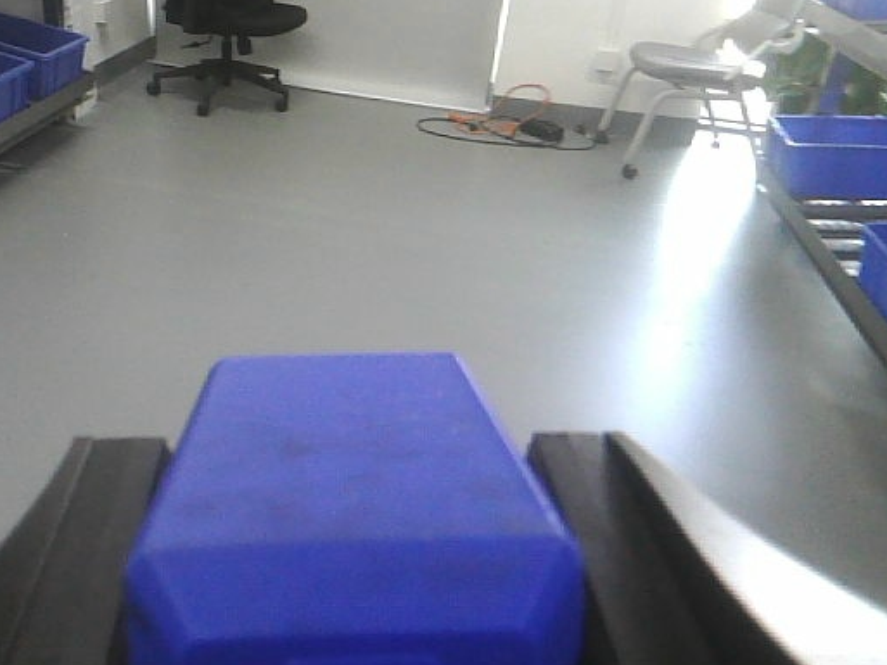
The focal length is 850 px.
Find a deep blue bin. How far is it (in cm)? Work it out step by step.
Position in the image: (351, 539)
Edges: (142, 528), (564, 528)
Apparent size = 564 - 142 = 422 px
Actual size ≈ 4.0 cm
Distance from the camera = focal length · actual size / apparent size = 850 · 4.0 / 422 = 8.1 cm
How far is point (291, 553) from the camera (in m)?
0.077
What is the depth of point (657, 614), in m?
0.080
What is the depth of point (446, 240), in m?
2.573
